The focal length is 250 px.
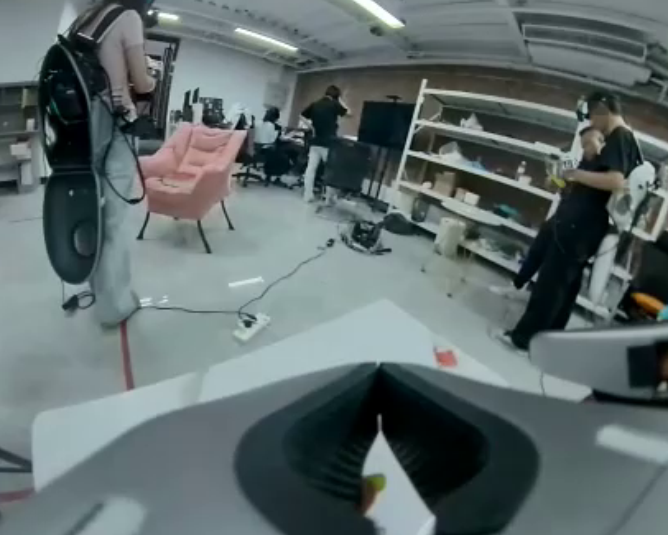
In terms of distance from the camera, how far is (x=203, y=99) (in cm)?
241.5

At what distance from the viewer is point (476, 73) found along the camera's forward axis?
97.06 inches

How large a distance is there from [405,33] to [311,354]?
4.489 meters

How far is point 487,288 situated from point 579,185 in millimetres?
1306

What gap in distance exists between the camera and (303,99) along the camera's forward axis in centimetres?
534.5

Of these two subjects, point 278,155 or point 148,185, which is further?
point 278,155

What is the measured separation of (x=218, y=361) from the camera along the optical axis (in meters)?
1.022

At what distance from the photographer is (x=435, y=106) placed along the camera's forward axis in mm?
2995

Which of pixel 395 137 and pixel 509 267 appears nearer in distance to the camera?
pixel 509 267

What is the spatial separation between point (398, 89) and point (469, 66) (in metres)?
1.263

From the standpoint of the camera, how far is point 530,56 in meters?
1.715

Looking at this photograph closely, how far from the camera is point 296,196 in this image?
357.2cm

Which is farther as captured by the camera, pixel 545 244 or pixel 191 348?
pixel 545 244

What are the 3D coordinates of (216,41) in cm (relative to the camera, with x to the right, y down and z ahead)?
(-257.7, -439.8, 370.1)

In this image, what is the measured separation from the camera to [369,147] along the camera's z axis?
98.89 inches

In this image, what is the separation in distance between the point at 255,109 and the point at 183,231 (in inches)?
181.00

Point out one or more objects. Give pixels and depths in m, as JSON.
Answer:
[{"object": "pink armchair", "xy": [193, 167], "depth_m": 1.840}]

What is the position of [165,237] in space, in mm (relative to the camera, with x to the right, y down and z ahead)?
(-1333, -204, 1810)
